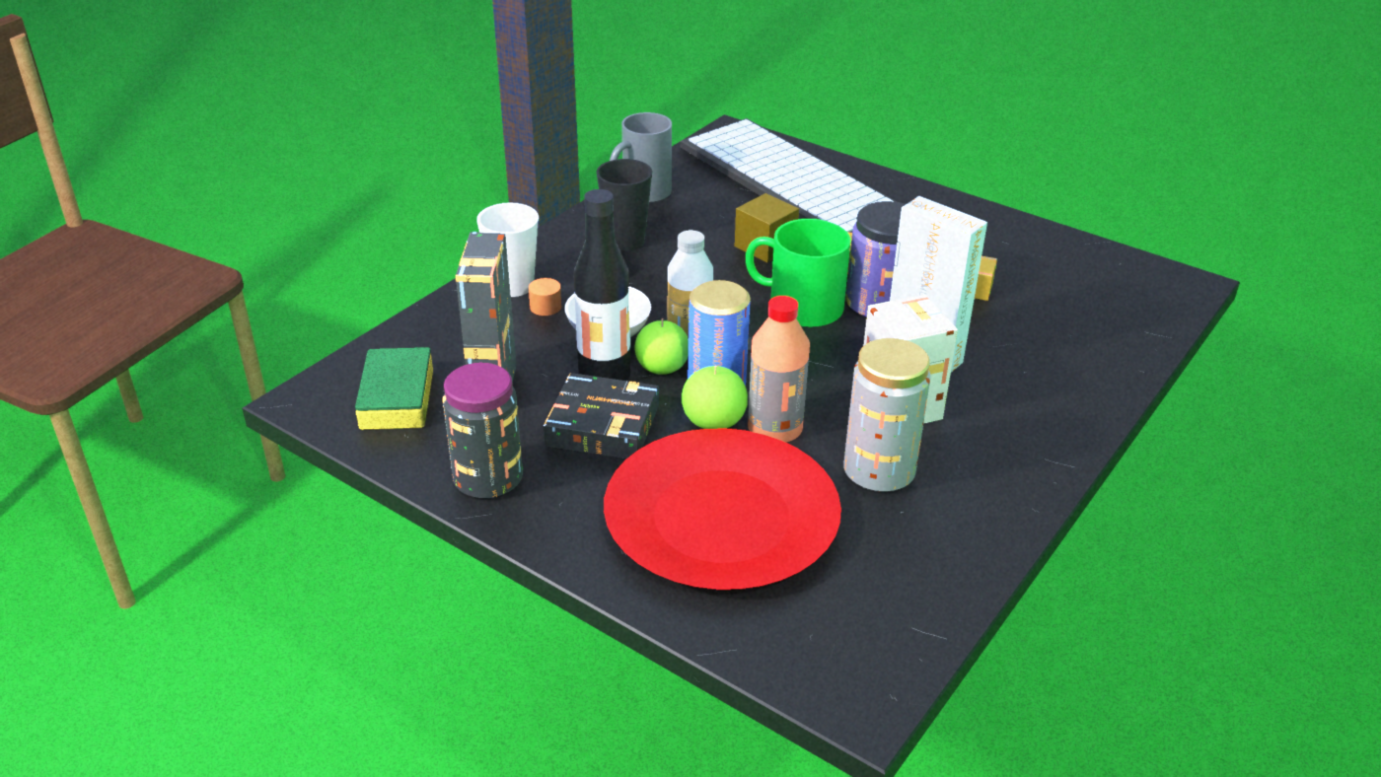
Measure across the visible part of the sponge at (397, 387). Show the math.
True size ≈ 7.6 cm
Endpoints: (360, 389), (430, 387)
Size in pixels = √((430 - 360)² + (389 - 387)²) = 70 px
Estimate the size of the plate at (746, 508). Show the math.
True size ≈ 23.4 cm
Endpoints: (604, 508), (839, 508)
Size in pixels = 839 - 604 = 235 px
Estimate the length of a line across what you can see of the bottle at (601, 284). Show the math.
True size ≈ 5.8 cm
Endpoints: (574, 285), (628, 284)
Size in pixels = √((628 - 574)² + (285 - 284)²) = 54 px
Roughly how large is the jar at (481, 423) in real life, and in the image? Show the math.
True size ≈ 13.8 cm
Endpoints: (476, 363), (488, 497)
Size in pixels = √((488 - 476)² + (497 - 363)²) = 135 px
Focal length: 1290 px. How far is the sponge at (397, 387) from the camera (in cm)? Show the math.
Distance from the camera = focal length × true size / size in pixels = 1290 × 7.6 / 70 = 140.1 cm
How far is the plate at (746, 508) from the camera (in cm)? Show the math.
Distance from the camera = focal length × true size / size in pixels = 1290 × 23.4 / 235 = 128.5 cm
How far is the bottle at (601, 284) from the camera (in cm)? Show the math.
Distance from the camera = focal length × true size / size in pixels = 1290 × 5.8 / 54 = 138.6 cm
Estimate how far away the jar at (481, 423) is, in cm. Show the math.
Distance from the camera = focal length × true size / size in pixels = 1290 × 13.8 / 135 = 131.9 cm
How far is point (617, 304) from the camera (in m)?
1.407
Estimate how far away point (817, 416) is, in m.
1.435
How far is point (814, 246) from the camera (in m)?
1.607
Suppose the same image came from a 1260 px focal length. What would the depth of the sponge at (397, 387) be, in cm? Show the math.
Distance from the camera = focal length × true size / size in pixels = 1260 × 7.6 / 70 = 136.8 cm
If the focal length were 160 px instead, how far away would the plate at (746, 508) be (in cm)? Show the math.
Distance from the camera = focal length × true size / size in pixels = 160 × 23.4 / 235 = 15.9 cm
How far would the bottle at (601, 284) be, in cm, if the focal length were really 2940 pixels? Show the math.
Distance from the camera = focal length × true size / size in pixels = 2940 × 5.8 / 54 = 315.8 cm
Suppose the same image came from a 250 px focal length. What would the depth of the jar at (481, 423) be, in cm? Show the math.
Distance from the camera = focal length × true size / size in pixels = 250 × 13.8 / 135 = 25.6 cm
